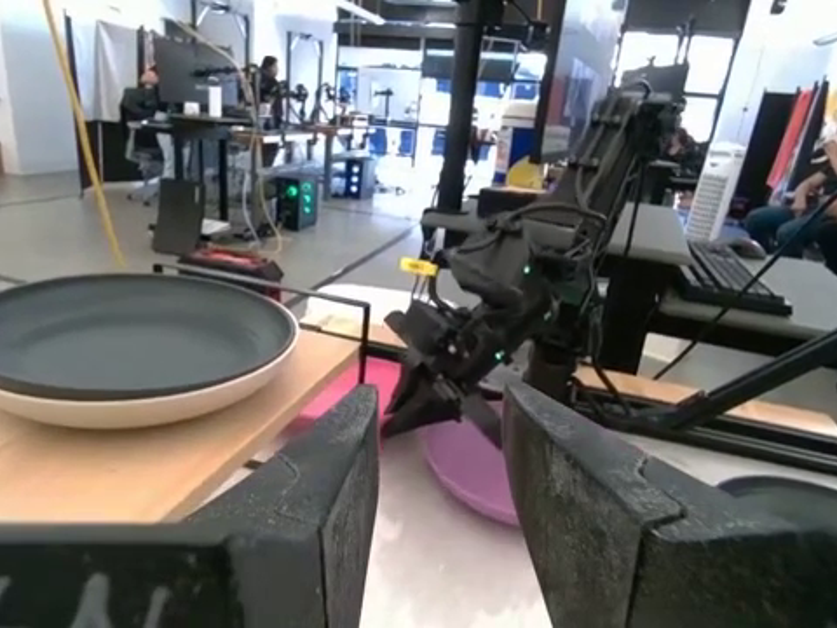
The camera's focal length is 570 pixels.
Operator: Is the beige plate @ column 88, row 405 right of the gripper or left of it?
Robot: left
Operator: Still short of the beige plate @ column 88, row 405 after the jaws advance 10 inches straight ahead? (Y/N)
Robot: N.
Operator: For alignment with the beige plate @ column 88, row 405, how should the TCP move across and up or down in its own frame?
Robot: 6.3 inches to the left; 3.2 inches down.
